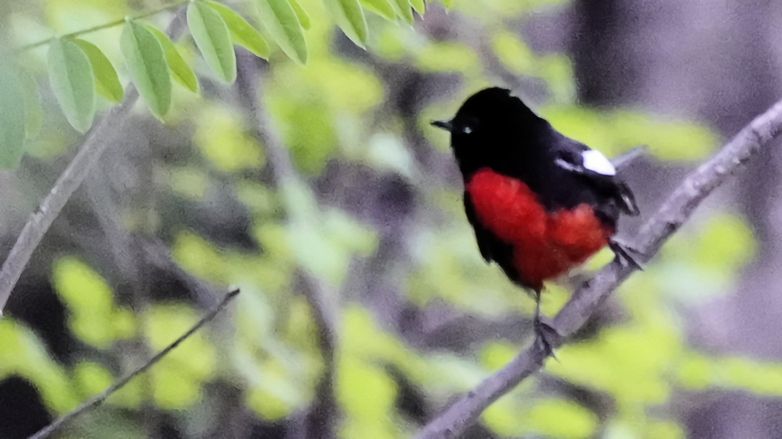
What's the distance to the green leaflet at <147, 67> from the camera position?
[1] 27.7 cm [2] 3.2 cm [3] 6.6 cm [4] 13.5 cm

[1] 27.7 cm

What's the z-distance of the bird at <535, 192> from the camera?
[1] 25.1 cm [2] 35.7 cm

[2] 35.7 cm

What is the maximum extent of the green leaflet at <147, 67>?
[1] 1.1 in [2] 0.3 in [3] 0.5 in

[1] 1.1 in

